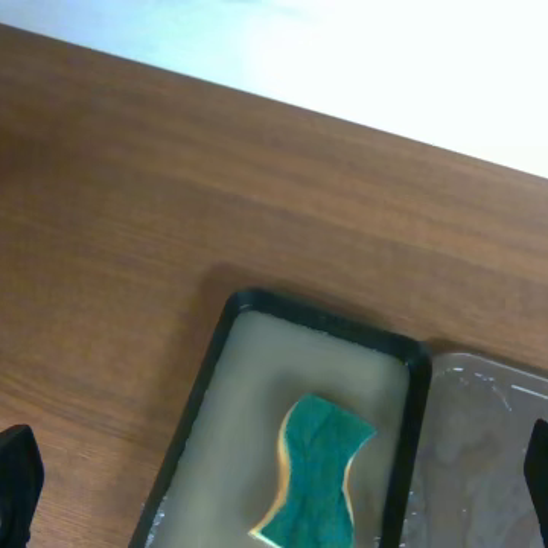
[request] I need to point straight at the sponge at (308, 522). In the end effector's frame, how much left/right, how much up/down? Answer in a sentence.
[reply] To center the sponge at (308, 522) on the tool axis, the gripper moves 1.6 centimetres right and 25.7 centimetres down.
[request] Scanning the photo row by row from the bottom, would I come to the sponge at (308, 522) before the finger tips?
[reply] Yes.
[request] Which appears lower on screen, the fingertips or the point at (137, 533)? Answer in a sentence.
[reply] In the picture, the point at (137, 533) appears lower than the fingertips.
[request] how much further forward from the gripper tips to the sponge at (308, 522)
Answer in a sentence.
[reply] The remaining forward travel before the fingers are even with the sponge at (308, 522) is 17.9 centimetres.
